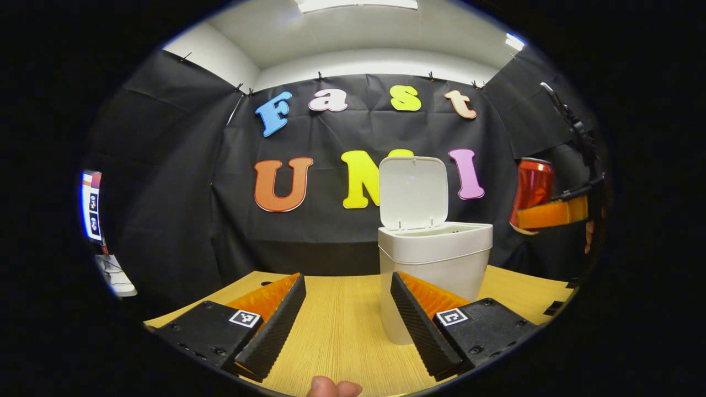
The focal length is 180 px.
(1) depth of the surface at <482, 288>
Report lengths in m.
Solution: From the lens, the surface at <482, 288> is about 0.380 m away.
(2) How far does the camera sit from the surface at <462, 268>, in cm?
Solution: Measured from the camera, the surface at <462, 268> is 21.1 cm away.
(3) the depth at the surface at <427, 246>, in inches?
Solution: The surface at <427, 246> has a depth from the camera of 8.3 in.
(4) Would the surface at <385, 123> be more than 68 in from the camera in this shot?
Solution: no
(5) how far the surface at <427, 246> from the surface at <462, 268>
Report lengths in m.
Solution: The 3D distance between the surface at <427, 246> and the surface at <462, 268> comes to 0.085 m.
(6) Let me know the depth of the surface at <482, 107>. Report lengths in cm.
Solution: From the lens, the surface at <482, 107> is about 70.4 cm away.
